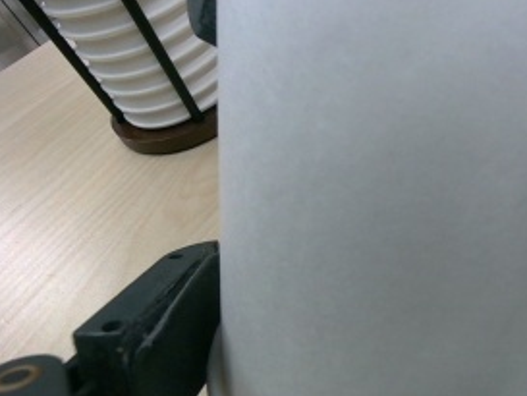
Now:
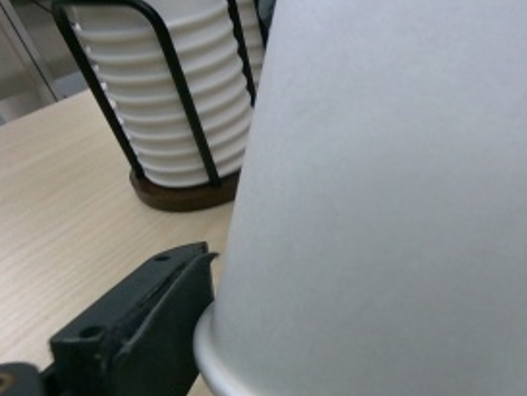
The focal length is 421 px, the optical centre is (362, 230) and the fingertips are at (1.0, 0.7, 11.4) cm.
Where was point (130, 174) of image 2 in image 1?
[111, 120]
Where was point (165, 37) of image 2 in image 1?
out of view
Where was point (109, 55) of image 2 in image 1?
out of view
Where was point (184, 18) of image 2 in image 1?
out of view
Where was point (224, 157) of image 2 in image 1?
[203, 89]
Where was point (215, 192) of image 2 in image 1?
[198, 128]
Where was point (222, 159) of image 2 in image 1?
[200, 91]
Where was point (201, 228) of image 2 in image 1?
[190, 169]
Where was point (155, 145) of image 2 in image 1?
[129, 85]
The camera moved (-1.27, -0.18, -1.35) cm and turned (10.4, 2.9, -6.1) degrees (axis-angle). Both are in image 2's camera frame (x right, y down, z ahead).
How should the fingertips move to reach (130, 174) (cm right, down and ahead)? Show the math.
In image 1: (111, 120)
Lens distortion: small
Corrected for the turn = (111, 120) rotated by (-10.4, -2.9, 6.1) degrees = (100, 170)
Disparity in x = 100 - 130 = -30 px
Pixels from centre = 100 - 362 = -262 px
Depth = (focal length * move right - pixels from centre * move ahead) / disparity = (421 * (-1.27) - (-262) * (-1.35)) / (-30) = (-534.67 - 353.7) / (-30) = -888.37 / (-30) = 29.6 cm
Right of the camera: about -16.5 cm
Down from the camera: about -4.0 cm
From the fingertips = (right, down, depth) - fingertips = (-16.5, -4.0, 29.6) - (1.0, 0.7, 11.4) = (-17.5, -4.7, 18.2) cm
Between the fingers? no
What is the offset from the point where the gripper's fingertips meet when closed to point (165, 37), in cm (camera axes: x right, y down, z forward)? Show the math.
In image 1: out of view, so can't triangulate
Depth: about 21.8 cm
Right of the camera: about -10.4 cm
Down from the camera: about -10.1 cm
From the fingertips = (right, down, depth) - fingertips = (-10.4, -10.1, 21.8) - (1.0, 0.7, 11.4) = (-11.4, -10.8, 10.4) cm
Between the fingers? no
